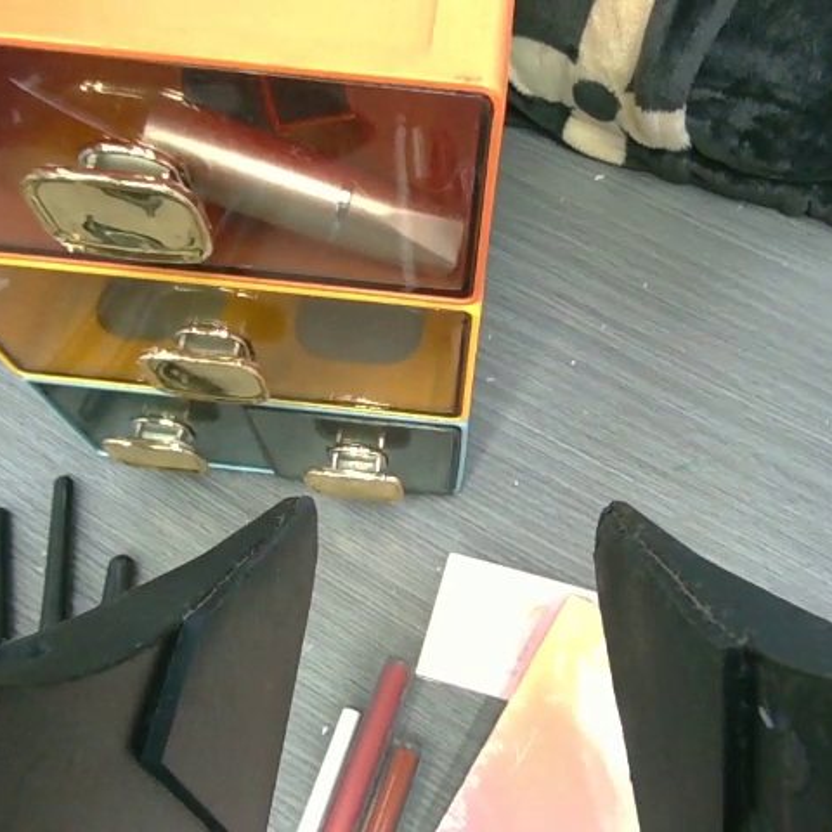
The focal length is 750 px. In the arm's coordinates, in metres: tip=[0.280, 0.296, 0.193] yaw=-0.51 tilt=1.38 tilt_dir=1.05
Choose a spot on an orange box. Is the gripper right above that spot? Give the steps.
Orange box: at (247, 139)
Going straight down, the gripper lands at: (443, 673)
Offset right in the image ≈ -0.044 m
Offset up in the image ≈ 0.074 m
Image right, in the arm's axes = (cos(yaw), sin(yaw)) = (cos(-0.51), sin(-0.51)) = (0.873, -0.488)
Image up, in the arm's axes = (-sin(yaw), cos(yaw)) = (0.488, 0.873)
Move = offset right × image right + offset up × image up = -0.044 × (0.873, -0.488) + 0.074 × (0.488, 0.873) = (-0.002, 0.086) m
New position = tip + move = (0.280, 0.296) + (-0.002, 0.086) = (0.278, 0.382) m
Length of the move = √((-0.002)² + 0.086²) = 0.086 m
Lined up (within 0.02 m)? 0.086 ≥ 0.02, so no
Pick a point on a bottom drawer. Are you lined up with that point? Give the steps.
Bottom drawer: at (359, 458)
Going straight down, the gripper lands at: (443, 673)
Offset right in the image ≈ -0.033 m
Offset up in the image ≈ 0.074 m
Image right, in the arm's axes = (cos(yaw), sin(yaw)) = (cos(-0.51), sin(-0.51)) = (0.873, -0.488)
Image up, in the arm's axes = (-sin(yaw), cos(yaw)) = (0.488, 0.873)
Move = offset right × image right + offset up × image up = -0.033 × (0.873, -0.488) + 0.074 × (0.488, 0.873) = (0.007, 0.081) m
New position = tip + move = (0.280, 0.296) + (0.007, 0.081) = (0.287, 0.377) m
Length of the move = √(0.007² + 0.081²) = 0.081 m
Lined up (within 0.02 m)? 0.081 ≥ 0.02, so no
